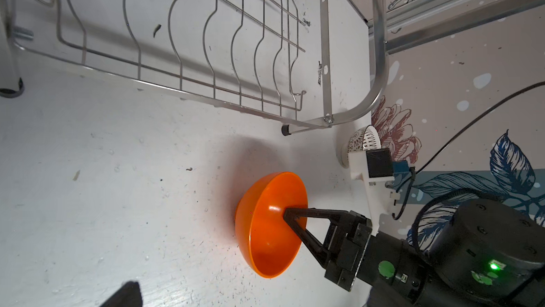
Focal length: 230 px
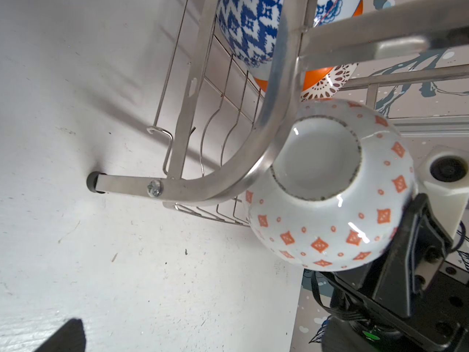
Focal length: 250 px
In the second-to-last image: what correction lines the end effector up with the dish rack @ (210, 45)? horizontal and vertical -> 1.9 inches left; 3.0 inches up
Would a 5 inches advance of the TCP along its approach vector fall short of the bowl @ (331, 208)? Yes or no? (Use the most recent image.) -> no
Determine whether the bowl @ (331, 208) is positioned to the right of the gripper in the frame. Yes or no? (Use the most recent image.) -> yes
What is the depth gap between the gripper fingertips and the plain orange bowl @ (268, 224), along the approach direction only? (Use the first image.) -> roughly 7.3 inches
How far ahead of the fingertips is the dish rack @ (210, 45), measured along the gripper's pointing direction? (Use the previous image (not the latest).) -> roughly 9.5 inches
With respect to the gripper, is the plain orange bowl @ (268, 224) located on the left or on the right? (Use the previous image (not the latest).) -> right
